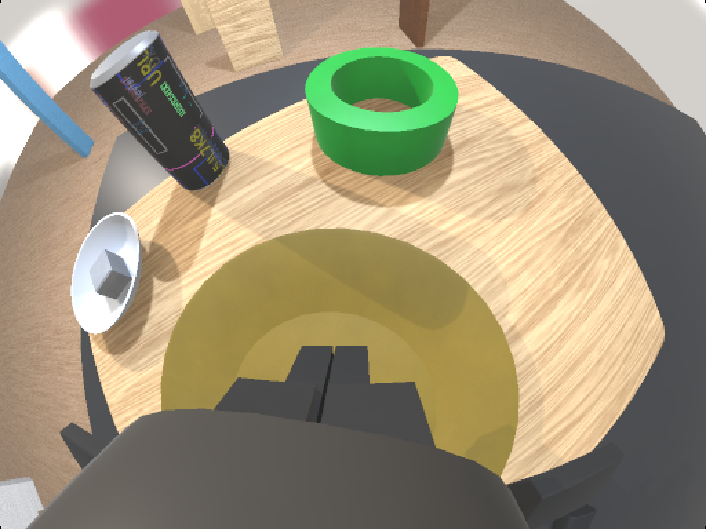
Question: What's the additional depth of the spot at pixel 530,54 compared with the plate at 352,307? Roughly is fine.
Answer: 102 cm

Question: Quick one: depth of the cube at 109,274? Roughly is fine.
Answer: 15 cm

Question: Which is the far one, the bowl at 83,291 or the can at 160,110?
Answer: The bowl

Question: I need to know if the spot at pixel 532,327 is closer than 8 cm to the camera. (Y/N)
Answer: N

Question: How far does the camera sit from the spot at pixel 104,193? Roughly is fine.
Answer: 22 cm

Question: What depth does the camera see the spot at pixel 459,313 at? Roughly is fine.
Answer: 15 cm

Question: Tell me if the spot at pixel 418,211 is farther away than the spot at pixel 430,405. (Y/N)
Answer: Y

